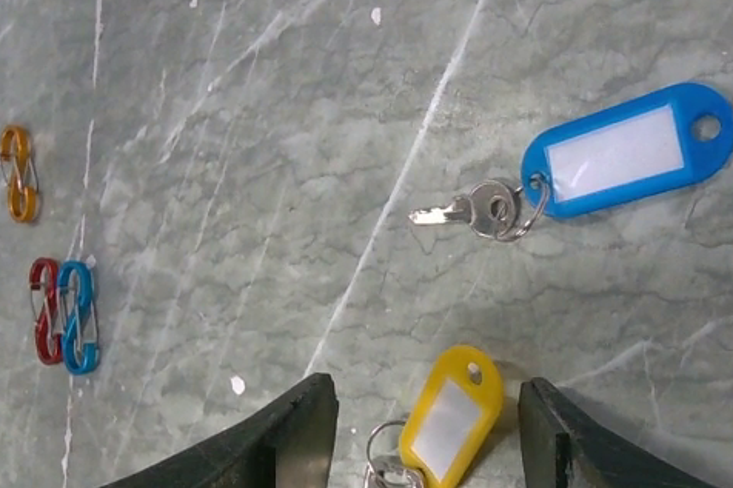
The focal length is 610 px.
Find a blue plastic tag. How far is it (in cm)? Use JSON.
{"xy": [642, 148], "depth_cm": 13.5}
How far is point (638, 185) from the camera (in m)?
0.14
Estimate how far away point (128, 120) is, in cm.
25.2
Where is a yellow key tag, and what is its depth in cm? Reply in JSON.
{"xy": [461, 399], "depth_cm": 15.4}
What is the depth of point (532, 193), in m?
0.15
